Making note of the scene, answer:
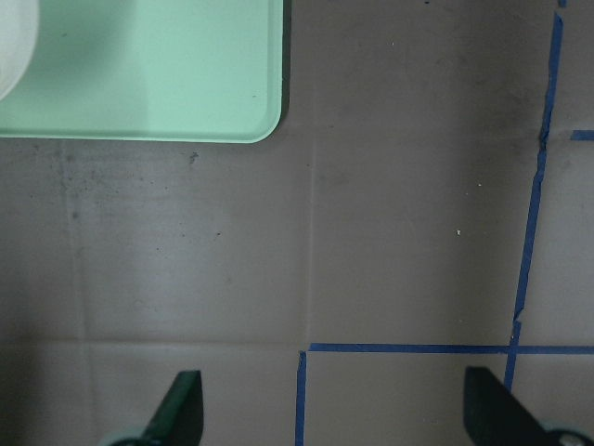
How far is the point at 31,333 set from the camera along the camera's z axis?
0.48 meters

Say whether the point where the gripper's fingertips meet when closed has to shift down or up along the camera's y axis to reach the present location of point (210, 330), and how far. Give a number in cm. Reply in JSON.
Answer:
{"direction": "down", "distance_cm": 6.2}

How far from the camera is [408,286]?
468 mm

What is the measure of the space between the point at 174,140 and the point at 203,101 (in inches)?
1.94

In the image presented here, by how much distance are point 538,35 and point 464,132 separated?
0.369 ft

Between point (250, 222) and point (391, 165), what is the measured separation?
0.516ft

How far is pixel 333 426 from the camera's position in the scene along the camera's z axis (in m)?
0.51

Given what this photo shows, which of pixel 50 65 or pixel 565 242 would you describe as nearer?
pixel 50 65

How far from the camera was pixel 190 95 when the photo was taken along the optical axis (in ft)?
1.38

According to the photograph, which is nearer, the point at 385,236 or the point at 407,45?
the point at 407,45

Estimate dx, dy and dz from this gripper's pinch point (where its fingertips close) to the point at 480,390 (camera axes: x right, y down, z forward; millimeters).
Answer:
(44, -7, -27)

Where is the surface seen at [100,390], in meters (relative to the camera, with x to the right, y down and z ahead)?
(-0.233, 0.197, 0.493)

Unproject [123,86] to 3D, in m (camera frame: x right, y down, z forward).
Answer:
(-0.174, -0.130, 0.417)

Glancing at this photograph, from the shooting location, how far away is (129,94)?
16.50 inches

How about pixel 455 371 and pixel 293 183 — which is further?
pixel 455 371

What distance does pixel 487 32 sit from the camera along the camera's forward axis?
16.19 inches

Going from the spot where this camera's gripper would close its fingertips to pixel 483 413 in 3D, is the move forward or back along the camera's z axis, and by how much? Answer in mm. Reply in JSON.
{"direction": "back", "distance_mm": 29}

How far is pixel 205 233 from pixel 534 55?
1.225 ft

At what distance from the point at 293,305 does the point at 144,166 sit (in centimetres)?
21.4

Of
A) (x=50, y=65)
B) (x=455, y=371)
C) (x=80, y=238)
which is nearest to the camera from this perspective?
(x=50, y=65)

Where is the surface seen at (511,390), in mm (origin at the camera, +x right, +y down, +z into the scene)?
(244, 199, 500)

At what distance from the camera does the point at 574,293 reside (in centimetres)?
47.3

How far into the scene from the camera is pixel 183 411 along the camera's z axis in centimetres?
12.2

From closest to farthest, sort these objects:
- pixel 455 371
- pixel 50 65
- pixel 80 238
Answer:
pixel 50 65 → pixel 80 238 → pixel 455 371

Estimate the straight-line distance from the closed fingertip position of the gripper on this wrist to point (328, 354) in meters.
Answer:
0.34

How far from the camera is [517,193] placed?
447mm

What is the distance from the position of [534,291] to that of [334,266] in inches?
8.77
